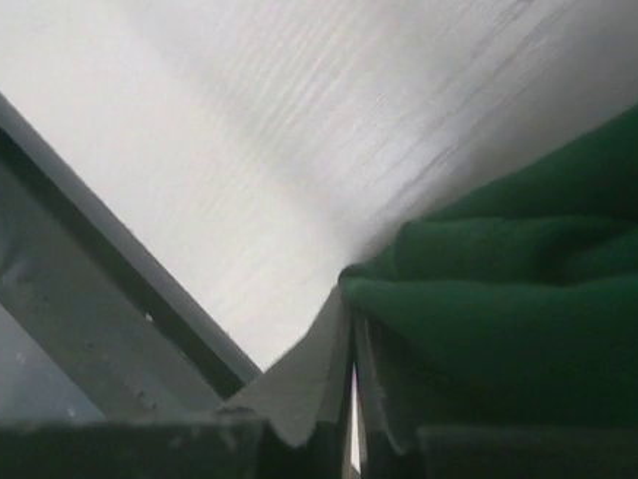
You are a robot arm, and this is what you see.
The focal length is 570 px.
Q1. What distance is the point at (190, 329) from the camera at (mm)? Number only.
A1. 233

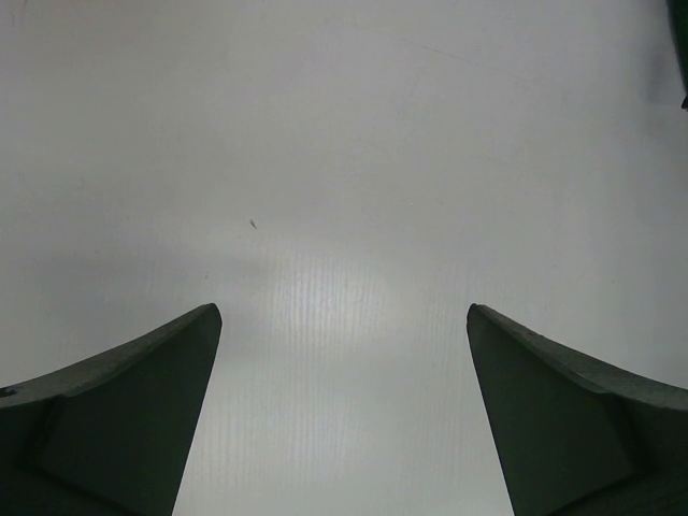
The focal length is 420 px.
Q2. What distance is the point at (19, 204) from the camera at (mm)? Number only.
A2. 262

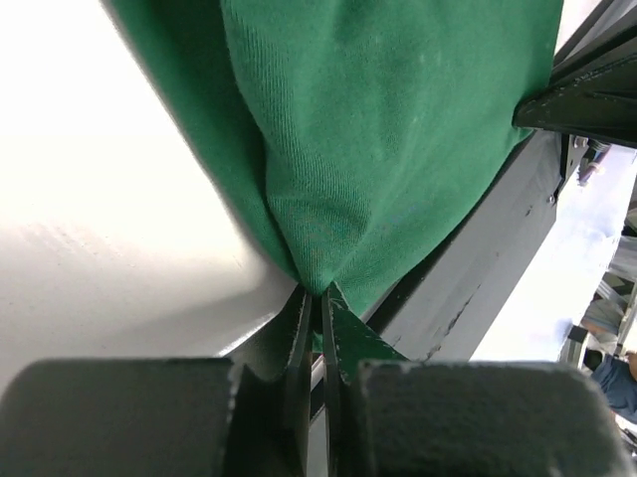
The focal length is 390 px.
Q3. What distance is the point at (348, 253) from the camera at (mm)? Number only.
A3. 139

